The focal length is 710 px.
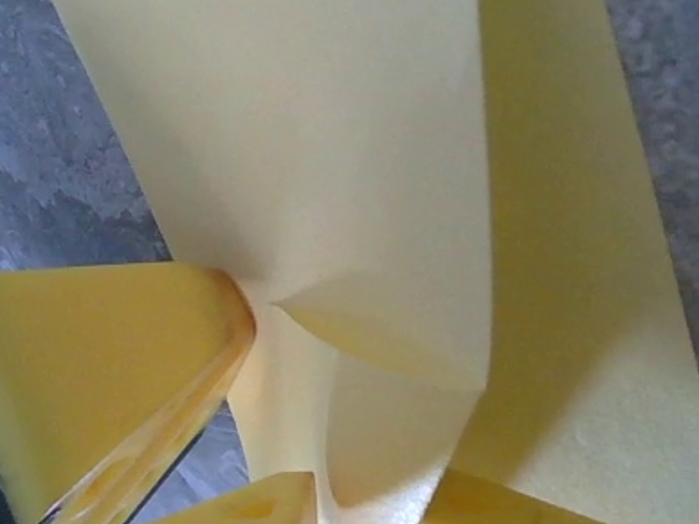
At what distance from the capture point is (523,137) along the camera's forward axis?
69 mm

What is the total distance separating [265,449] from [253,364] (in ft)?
0.064

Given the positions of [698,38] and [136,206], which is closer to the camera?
[698,38]

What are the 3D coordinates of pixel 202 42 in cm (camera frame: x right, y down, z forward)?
(-2.1, -3.2, 10.2)

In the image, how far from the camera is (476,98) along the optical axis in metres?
0.071

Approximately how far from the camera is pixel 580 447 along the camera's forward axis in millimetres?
80

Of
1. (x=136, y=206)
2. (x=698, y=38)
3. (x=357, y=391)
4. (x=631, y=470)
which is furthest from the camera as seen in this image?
(x=136, y=206)

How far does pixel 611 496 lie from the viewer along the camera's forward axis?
3.12 inches

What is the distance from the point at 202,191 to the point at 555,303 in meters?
0.067

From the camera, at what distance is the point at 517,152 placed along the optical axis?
0.070 meters

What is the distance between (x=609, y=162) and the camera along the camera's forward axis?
0.209ft

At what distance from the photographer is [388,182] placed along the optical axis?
8.5 cm

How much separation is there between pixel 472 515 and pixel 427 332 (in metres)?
0.024

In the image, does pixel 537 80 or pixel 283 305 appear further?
pixel 283 305

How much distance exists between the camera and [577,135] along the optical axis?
65 millimetres

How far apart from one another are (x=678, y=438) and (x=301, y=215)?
0.182 feet

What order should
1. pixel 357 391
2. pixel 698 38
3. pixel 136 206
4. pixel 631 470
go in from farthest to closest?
pixel 136 206, pixel 357 391, pixel 631 470, pixel 698 38

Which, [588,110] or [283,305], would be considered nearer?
[588,110]

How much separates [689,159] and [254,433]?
0.336ft

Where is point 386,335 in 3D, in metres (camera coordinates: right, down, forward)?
(0.005, 0.010, 0.098)

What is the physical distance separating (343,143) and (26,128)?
0.381ft

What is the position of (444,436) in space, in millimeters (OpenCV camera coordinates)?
(13, 23, 95)

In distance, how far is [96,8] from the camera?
0.396 feet
